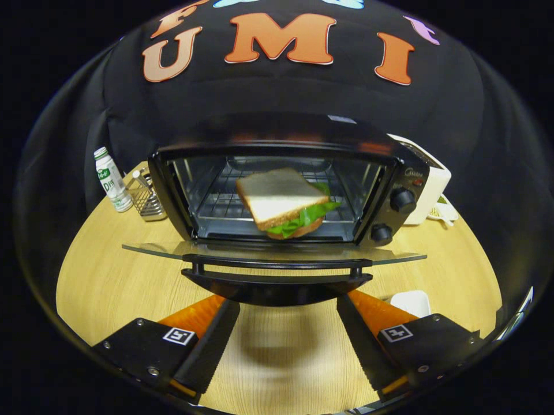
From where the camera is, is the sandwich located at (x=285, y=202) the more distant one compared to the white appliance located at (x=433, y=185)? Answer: no
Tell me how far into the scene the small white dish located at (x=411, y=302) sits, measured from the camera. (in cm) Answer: 16.6 cm
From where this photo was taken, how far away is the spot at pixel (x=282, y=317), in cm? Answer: 20.0 cm
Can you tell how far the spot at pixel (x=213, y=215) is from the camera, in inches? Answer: 10.9 in
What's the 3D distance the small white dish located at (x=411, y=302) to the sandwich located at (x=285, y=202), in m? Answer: 0.223 m
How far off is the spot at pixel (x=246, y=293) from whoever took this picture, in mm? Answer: 95 mm
